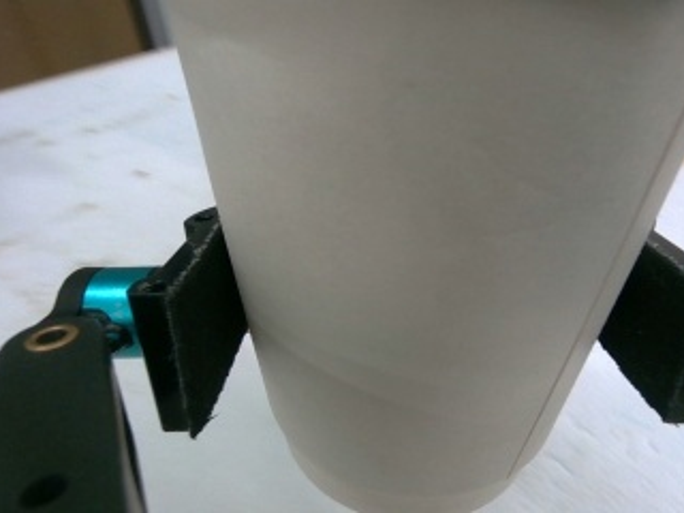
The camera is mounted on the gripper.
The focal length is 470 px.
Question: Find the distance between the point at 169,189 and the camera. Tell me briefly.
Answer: I'd say 0.352 metres.

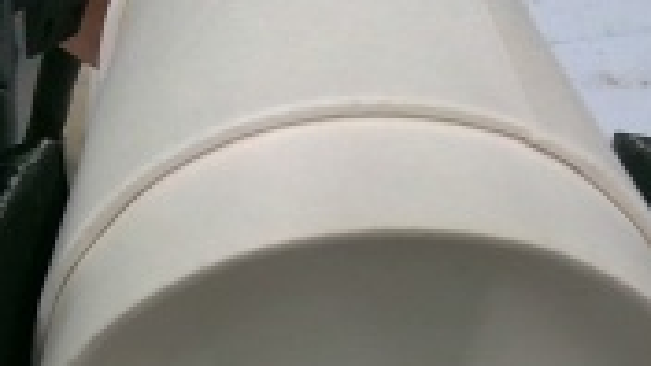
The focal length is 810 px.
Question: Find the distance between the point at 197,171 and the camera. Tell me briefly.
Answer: I'd say 0.063 metres.

